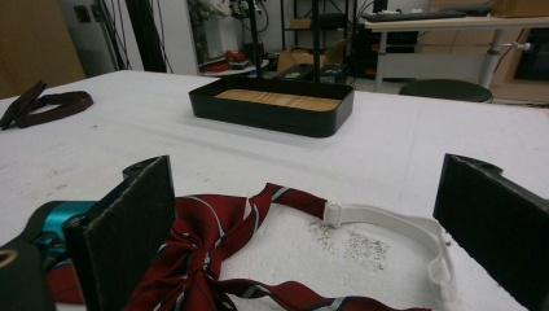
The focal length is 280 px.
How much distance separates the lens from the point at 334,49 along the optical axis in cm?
243.3

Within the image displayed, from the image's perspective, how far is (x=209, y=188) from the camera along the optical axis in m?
0.228

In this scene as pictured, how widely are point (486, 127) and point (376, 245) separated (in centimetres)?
21.8

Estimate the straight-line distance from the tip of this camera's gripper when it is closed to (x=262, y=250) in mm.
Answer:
78

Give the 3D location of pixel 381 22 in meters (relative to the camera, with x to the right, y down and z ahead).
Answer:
(0.482, -0.596, 1.263)

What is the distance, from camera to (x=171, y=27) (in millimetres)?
2279

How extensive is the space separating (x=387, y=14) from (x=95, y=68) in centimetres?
194.5

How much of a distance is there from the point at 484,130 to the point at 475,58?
1.656m

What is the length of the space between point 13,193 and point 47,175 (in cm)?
2.8

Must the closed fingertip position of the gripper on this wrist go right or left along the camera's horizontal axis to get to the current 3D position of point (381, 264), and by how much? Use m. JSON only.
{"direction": "right", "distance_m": 0.050}

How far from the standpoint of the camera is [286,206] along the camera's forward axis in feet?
0.665

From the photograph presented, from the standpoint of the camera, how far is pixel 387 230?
0.177 m

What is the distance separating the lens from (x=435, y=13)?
51.95 inches

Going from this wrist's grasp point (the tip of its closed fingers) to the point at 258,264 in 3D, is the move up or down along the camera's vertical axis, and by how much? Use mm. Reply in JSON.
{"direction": "down", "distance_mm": 56}

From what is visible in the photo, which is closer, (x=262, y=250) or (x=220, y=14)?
(x=262, y=250)

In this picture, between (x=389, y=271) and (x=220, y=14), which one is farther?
(x=220, y=14)

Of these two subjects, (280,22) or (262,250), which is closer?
(262,250)

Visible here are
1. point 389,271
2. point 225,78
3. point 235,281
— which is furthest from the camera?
point 225,78

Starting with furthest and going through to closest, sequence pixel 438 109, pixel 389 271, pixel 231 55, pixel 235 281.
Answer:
1. pixel 231 55
2. pixel 438 109
3. pixel 389 271
4. pixel 235 281

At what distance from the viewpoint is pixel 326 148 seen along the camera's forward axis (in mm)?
273

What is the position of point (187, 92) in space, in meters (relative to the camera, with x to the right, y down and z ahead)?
(-0.147, -0.105, 0.475)

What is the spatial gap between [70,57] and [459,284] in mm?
2136

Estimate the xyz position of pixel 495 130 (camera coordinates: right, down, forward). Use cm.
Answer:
(22.5, -2.5, 28.4)

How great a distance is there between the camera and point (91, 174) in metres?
0.259

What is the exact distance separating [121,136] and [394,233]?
0.307 m

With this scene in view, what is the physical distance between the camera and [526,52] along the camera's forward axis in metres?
1.877

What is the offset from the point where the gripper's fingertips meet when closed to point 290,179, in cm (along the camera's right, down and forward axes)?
(0.5, 1.4, 12.0)
